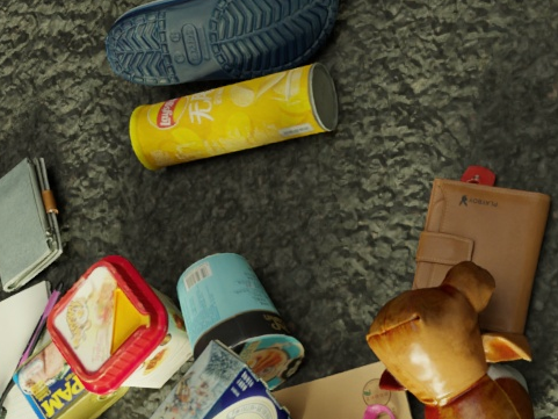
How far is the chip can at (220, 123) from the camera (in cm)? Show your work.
Edge pixels: (131, 144), (337, 94)
Real size across the line of sight: about 22.1 cm
Size in pixels = sqrt((337 - 131)^2 + (144 - 94)^2) = 212 px
Focal length: about 1060 px
Distance from the camera = focal length * real size / size in pixels = 1060 * 22.1 / 212 = 110.5 cm
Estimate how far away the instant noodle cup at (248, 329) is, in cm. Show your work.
Edge pixels: (192, 264), (276, 389)
Real size across the line of sight: about 14.9 cm
Size in pixels = sqrt((276 - 192)^2 + (389 - 264)^2) = 151 px
Distance from the camera = focal length * real size / size in pixels = 1060 * 14.9 / 151 = 104.6 cm
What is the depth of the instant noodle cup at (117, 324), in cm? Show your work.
Edge pixels: (76, 281), (159, 386)
Real size across the line of sight: about 13.7 cm
Size in pixels = sqrt((159 - 76)^2 + (386 - 281)^2) = 134 px
Distance from the camera = focal length * real size / size in pixels = 1060 * 13.7 / 134 = 108.4 cm
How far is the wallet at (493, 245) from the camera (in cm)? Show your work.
Edge pixels: (511, 189), (484, 330)
Real size across the line of sight: about 13.0 cm
Size in pixels = sqrt((511 - 484)^2 + (330 - 189)^2) = 144 px
Distance from the camera = focal length * real size / size in pixels = 1060 * 13.0 / 144 = 95.7 cm
